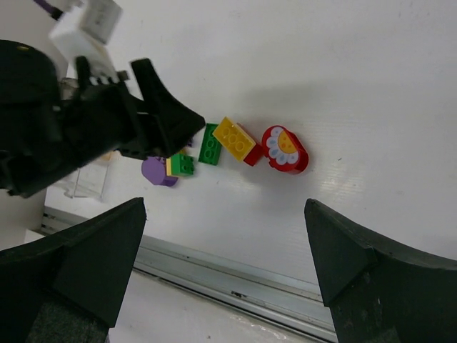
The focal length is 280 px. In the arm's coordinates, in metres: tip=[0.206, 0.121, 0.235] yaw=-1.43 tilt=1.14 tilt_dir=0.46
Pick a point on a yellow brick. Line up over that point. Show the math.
Yellow brick: pixel (229, 133)
Going straight down, the gripper lands at: (336, 213)
Gap right in the image ~ -0.121 m
Gap up in the image ~ 0.105 m
Image right, in the arm's axes = (cos(yaw), sin(yaw)) = (cos(-1.43), sin(-1.43)) = (0.140, -0.990)
Image up, in the arm's axes = (-sin(yaw), cos(yaw)) = (0.990, 0.140)
Move = gap right * image right + gap up * image up = -0.121 * (0.140, -0.990) + 0.105 * (0.990, 0.140) = (0.087, 0.134) m
Target = tip + move = (0.206, 0.121) + (0.087, 0.134) = (0.293, 0.255) m
Length of the move = sqrt(0.087**2 + 0.134**2) = 0.160 m
Lined up before moving (within 0.02 m)? 0.160 >= 0.02, so no
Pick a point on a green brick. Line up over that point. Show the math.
Green brick: pixel (181, 162)
Going straight down, the gripper lands at: (336, 213)
Gap right in the image ~ -0.224 m
Gap up in the image ~ 0.079 m
Image right, in the arm's axes = (cos(yaw), sin(yaw)) = (cos(-1.43), sin(-1.43)) = (0.140, -0.990)
Image up, in the arm's axes = (-sin(yaw), cos(yaw)) = (0.990, 0.140)
Move = gap right * image right + gap up * image up = -0.224 * (0.140, -0.990) + 0.079 * (0.990, 0.140) = (0.047, 0.233) m
Target = tip + move = (0.206, 0.121) + (0.047, 0.233) = (0.253, 0.354) m
Length of the move = sqrt(0.047**2 + 0.233**2) = 0.238 m
Lined up before moving (within 0.02 m)? 0.238 >= 0.02, so no
